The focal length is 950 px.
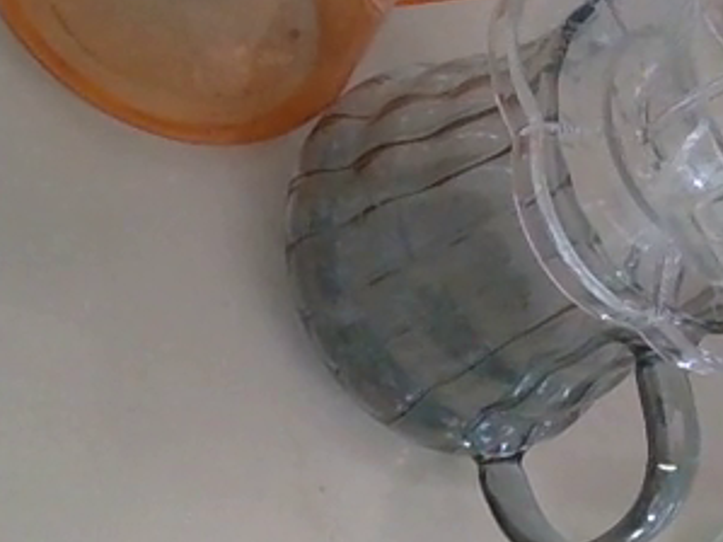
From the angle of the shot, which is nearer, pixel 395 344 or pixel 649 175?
pixel 649 175

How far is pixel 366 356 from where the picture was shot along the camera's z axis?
0.743 ft

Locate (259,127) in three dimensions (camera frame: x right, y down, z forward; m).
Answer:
(-0.026, -0.037, 0.256)

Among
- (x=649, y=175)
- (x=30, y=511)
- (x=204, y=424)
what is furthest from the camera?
(x=204, y=424)

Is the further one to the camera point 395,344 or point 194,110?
point 194,110

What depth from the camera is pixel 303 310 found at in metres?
0.239

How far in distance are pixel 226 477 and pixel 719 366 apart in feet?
0.385

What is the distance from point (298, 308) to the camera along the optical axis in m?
0.245

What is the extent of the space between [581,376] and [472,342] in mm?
26

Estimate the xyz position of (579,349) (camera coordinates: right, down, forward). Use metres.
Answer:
(0.047, 0.017, 0.200)

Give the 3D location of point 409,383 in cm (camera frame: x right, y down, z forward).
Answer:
(1.2, 2.7, 22.4)

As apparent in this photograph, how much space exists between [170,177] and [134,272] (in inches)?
1.05

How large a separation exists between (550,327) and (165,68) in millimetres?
120

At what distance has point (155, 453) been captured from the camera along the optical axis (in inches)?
8.77

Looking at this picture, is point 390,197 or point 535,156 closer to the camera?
point 535,156

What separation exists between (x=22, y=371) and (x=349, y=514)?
0.285ft

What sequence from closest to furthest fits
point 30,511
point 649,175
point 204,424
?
point 649,175 < point 30,511 < point 204,424

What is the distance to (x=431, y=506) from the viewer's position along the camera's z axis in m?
0.256

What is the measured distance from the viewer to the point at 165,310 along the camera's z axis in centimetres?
23.3

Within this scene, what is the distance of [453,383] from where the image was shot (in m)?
0.219

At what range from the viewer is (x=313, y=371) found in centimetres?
24.9

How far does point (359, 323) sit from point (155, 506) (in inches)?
2.48

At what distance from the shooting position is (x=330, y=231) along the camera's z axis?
0.739 ft
